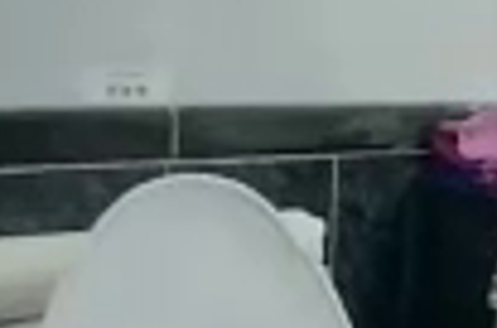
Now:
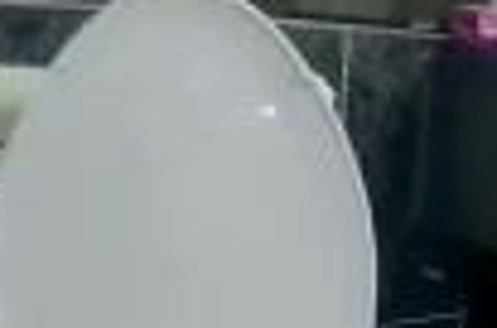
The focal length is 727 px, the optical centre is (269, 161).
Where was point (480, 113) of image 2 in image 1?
[460, 235]
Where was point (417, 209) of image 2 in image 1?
[405, 311]
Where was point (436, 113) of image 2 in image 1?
[420, 229]
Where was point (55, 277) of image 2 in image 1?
out of view
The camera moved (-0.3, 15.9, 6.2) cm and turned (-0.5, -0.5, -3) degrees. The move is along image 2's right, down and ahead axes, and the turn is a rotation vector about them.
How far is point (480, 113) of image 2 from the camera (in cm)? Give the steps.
In image 1: (460, 235)
Lens distortion: small
Corrected for the turn = (460, 235) rotated by (0.5, 0.5, 3) degrees = (463, 239)
Shift in y = 239 - 113 = 126 px
Pixels from centre = 239 - 161 = 78 px
Depth = (focal length * move down - pixels from centre * move ahead) / shift = (727 * 15.9 - 78 * 6.2) / 126 = (11559.3 - 483.6) / 126 = 11075.7 / 126 = 87.9 cm
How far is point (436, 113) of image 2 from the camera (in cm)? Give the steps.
In image 1: (420, 229)
Lens distortion: small
Corrected for the turn = (420, 229) rotated by (0.5, 0.5, 3) degrees = (423, 231)
Shift in y = 231 - 113 = 118 px
Pixels from centre = 231 - 161 = 70 px
Depth = (focal length * move down - pixels from centre * move ahead) / shift = (727 * 15.9 - 70 * 6.2) / 118 = (11559.3 - 434) / 118 = 11125.3 / 118 = 94.3 cm
